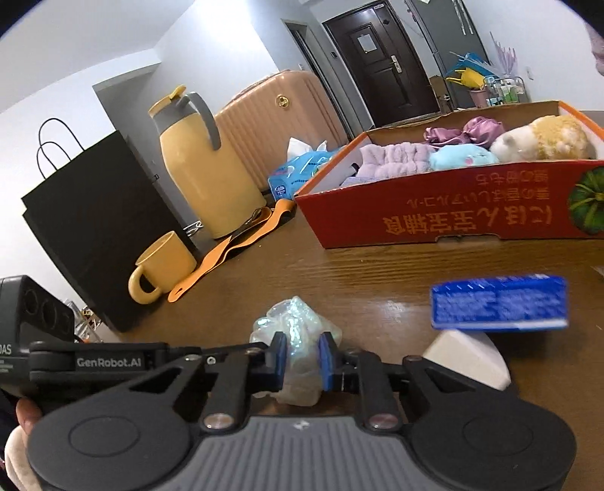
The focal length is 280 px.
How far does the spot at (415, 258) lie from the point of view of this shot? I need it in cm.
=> 23.5 cm
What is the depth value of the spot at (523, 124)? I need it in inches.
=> 10.0 in
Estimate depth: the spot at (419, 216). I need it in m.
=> 0.224 m
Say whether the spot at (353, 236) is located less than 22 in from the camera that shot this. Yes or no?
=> yes
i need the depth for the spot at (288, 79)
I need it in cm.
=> 45.5 cm
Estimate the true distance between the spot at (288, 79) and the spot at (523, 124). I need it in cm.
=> 42.4 cm
